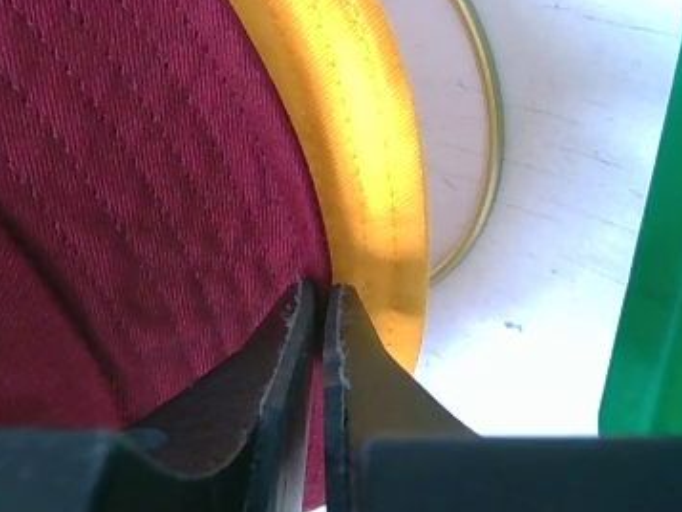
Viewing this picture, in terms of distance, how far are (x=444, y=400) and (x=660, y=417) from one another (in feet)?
0.275

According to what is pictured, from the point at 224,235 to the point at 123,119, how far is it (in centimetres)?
3.1

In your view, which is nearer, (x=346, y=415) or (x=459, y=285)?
(x=346, y=415)

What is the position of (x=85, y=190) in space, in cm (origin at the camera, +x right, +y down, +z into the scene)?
(-5.4, -1.4, 15.9)

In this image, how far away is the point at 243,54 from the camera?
13.8 centimetres

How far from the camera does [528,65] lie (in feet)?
0.698

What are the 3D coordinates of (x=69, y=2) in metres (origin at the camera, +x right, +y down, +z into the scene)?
(-0.053, -0.049, 0.143)

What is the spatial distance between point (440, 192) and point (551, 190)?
1.67 inches

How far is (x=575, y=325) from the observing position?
0.230 m

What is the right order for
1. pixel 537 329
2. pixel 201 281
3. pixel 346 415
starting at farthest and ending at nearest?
pixel 537 329 → pixel 201 281 → pixel 346 415

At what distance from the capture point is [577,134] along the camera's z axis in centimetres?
20.9

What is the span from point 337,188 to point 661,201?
0.195 ft

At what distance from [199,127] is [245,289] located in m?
0.037

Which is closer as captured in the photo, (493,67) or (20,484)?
(20,484)

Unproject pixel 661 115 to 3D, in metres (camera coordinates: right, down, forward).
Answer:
(0.083, -0.036, 0.190)

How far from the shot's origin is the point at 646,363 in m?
0.147

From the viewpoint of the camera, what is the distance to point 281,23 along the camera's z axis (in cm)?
13.3

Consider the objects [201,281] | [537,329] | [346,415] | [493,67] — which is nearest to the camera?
[346,415]

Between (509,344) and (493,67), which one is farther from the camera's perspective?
(509,344)

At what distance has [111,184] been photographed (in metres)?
0.157

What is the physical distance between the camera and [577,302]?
227 millimetres

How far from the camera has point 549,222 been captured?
22.5 cm

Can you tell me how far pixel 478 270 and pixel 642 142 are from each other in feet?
0.241
